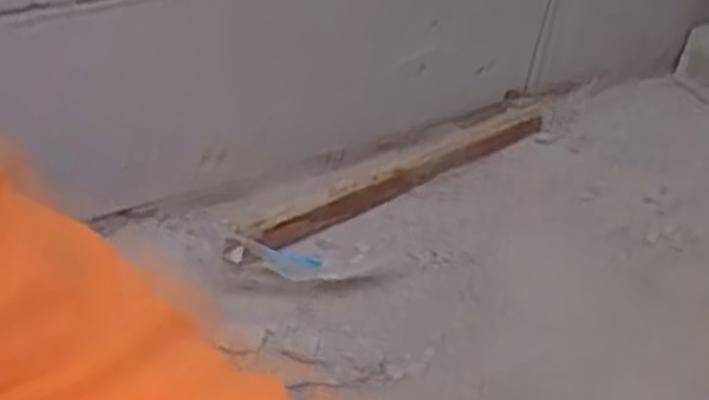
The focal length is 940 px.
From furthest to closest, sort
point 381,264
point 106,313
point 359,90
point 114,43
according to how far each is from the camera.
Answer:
point 359,90 → point 381,264 → point 114,43 → point 106,313

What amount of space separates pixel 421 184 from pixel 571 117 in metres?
0.243

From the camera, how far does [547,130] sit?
103.5cm

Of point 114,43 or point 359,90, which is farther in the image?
point 359,90

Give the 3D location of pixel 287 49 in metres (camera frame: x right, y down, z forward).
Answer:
(-0.063, -0.141, 0.883)

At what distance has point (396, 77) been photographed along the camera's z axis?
933 millimetres

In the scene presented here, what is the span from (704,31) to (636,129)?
0.509ft

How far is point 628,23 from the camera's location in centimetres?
108.9

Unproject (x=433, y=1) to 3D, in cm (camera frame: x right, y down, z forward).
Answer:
(7.2, -18.2, 86.8)

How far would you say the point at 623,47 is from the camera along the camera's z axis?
3.629 ft

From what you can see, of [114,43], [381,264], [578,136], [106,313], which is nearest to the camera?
[106,313]

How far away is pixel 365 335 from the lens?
0.755 m

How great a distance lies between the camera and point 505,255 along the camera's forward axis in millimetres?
849

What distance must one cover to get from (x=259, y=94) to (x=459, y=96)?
0.705 feet

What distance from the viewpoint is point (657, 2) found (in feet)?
3.572

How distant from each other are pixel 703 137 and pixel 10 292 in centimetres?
102.2

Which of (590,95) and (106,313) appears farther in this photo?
(590,95)

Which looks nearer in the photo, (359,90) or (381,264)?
(381,264)

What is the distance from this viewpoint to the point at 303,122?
3.087 feet

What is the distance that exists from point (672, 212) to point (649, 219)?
43 millimetres

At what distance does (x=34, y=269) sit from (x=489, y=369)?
1.844ft

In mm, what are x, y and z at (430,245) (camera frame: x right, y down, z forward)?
(69, 41, 860)

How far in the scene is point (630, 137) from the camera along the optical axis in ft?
3.478
